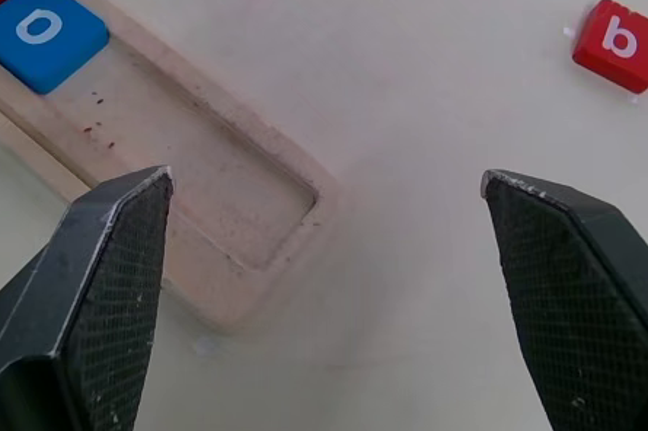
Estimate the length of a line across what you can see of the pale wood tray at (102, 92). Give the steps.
Actual span ≈ 5.9 cm
Opposite edges: (35, 170), (151, 35)
Span in the image = √((151 - 35)² + (170 - 35)²) = 178 px
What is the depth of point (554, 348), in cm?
7.8
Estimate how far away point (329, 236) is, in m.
0.17
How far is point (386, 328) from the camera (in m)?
0.16
